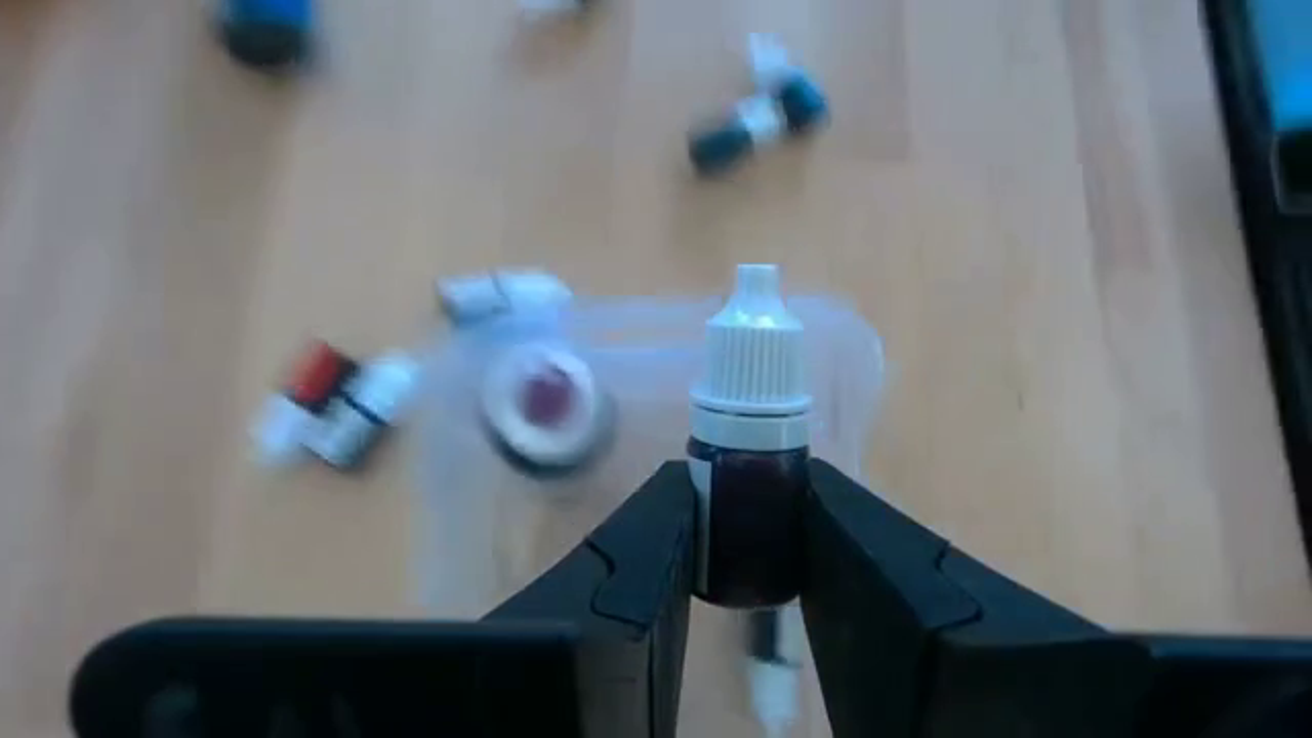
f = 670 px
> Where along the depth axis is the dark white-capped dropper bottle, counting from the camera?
9.5 centimeters
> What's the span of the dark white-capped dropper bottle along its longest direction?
5.1 centimeters
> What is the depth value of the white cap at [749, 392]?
9.5 centimeters
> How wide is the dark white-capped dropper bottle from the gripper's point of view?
1.7 centimeters
